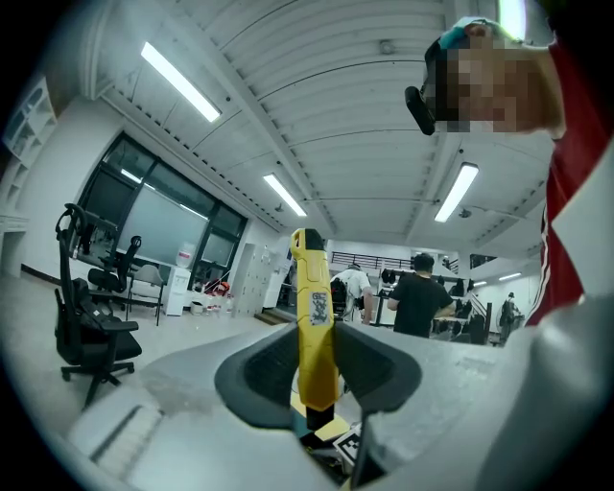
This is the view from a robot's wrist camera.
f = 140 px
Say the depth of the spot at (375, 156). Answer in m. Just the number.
1.550
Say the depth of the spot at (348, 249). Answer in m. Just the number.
6.135
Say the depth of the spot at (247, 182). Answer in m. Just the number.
2.709
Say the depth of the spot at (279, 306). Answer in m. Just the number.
4.363
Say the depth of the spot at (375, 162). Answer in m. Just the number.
1.633
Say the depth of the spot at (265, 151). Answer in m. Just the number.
1.859
